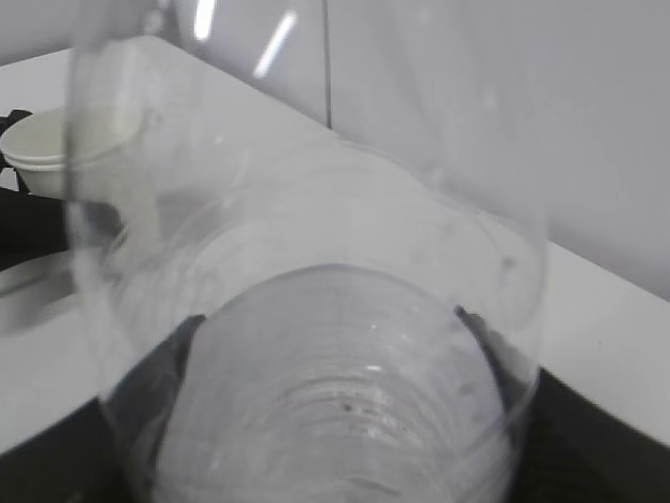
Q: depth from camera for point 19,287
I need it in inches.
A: From where the picture was taken, point 19,287 is about 13.1 in away.
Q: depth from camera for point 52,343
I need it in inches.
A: From where the picture was taken, point 52,343 is about 11.6 in away.
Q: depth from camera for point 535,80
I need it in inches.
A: From where the picture was taken, point 535,80 is about 12.4 in away.
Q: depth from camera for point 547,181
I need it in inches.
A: From where the picture was taken, point 547,181 is about 13.5 in away.
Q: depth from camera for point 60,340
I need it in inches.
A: From where the picture was taken, point 60,340 is about 11.7 in away.
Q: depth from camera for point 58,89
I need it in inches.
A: From where the picture was taken, point 58,89 is about 23.3 in away.
